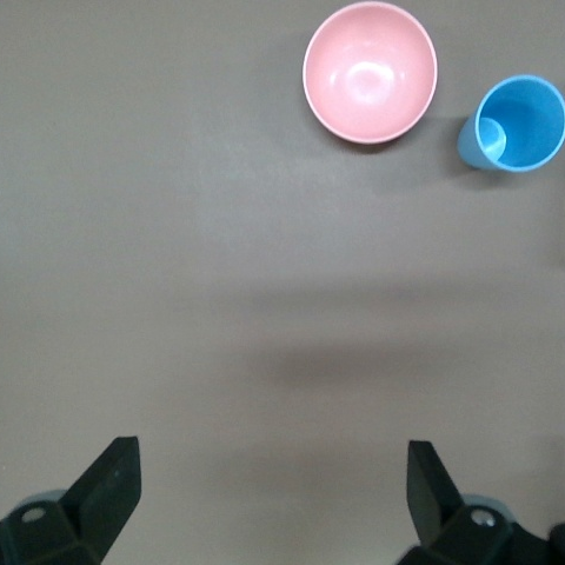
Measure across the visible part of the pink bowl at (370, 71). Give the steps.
Real size ≈ 13.5 cm
Edge pixels: (303, 72), (437, 72)
Apparent size = 437 - 303 = 134 px
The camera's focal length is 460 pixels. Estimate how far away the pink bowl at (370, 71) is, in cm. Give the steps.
Depth = focal length · real size / apparent size = 460 · 13.5 / 134 = 46.3 cm
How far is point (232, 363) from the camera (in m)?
0.56
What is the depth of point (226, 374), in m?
0.56
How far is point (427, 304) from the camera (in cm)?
54.3
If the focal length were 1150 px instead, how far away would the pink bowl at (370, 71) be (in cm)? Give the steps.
Depth = focal length · real size / apparent size = 1150 · 13.5 / 134 = 115.9 cm
